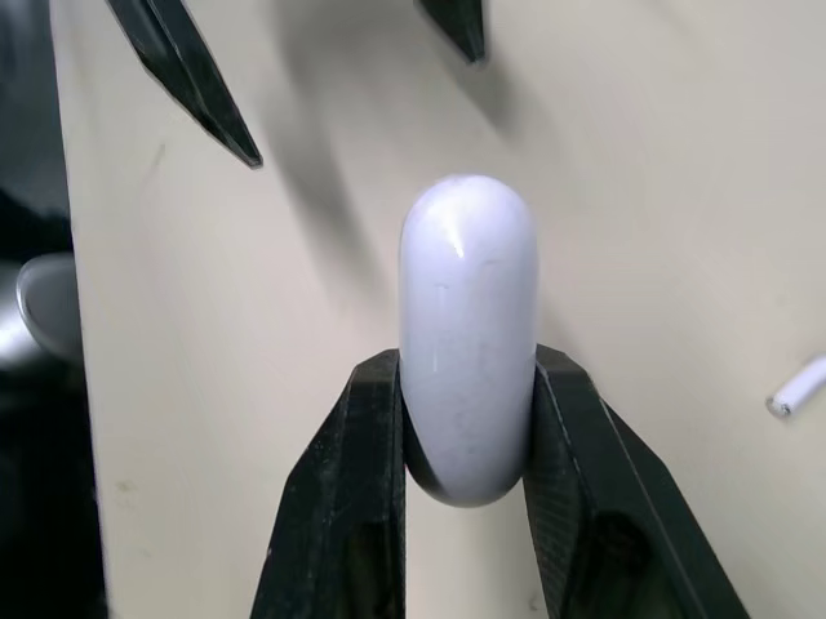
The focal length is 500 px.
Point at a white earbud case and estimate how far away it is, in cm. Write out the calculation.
Position in the image: (466, 324)
Edges: (459, 506), (473, 176)
Size in the image = √((473 - 459)² + (506 - 176)²) = 330 px
True size ≈ 4.9 cm
Distance = focal length · true size / size in the image = 500 · 4.9 / 330 = 7.4 cm
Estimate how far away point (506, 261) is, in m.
0.069
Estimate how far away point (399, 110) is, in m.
0.200
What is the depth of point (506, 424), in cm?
7.1
